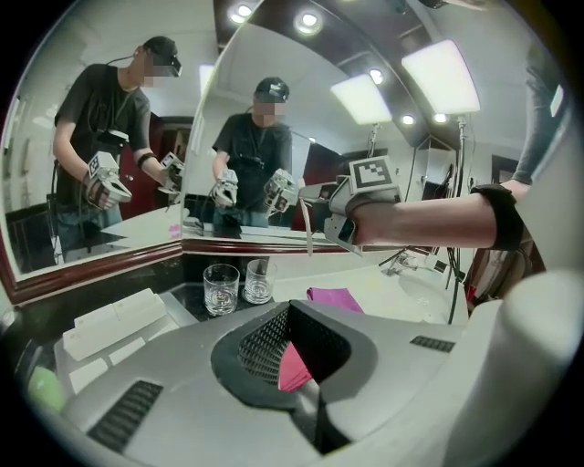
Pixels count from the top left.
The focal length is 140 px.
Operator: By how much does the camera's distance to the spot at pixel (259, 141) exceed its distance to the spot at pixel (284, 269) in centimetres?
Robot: 34.9
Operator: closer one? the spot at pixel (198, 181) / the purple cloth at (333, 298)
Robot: purple cloth at (333, 298)
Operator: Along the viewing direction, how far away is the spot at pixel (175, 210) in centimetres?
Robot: 25.2
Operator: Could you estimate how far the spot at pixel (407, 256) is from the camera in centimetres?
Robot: 66.2
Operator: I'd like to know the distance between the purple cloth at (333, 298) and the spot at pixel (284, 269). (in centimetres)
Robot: 18.0
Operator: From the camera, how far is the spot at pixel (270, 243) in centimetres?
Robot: 39.3
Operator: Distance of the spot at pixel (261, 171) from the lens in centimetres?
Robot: 87.3
